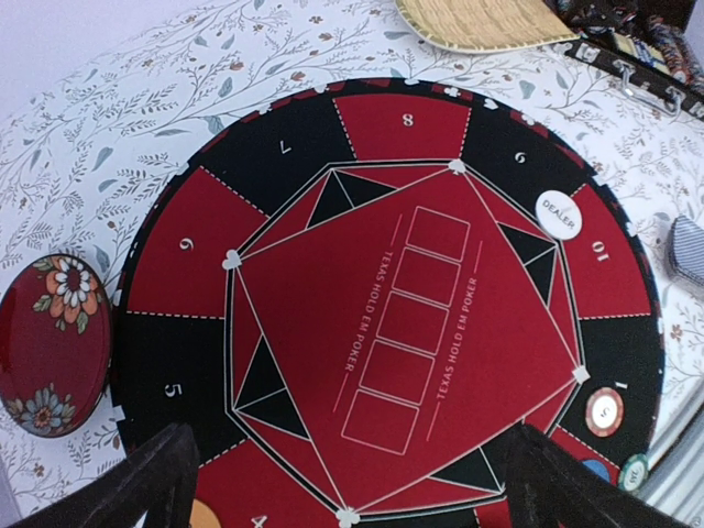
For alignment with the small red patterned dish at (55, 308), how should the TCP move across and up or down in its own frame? The in-plane displacement from the gripper axis to the small red patterned dish at (55, 308) amounts to 0.259 m left and 0.063 m down.
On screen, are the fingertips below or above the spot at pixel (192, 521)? In the shot, the fingertips are above the spot at pixel (192, 521).
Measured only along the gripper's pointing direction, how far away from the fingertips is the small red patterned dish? The fingertips would come level with the small red patterned dish after a forward move of 0.151 m.
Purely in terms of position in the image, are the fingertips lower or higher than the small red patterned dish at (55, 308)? In the image, the fingertips appear lower than the small red patterned dish at (55, 308).
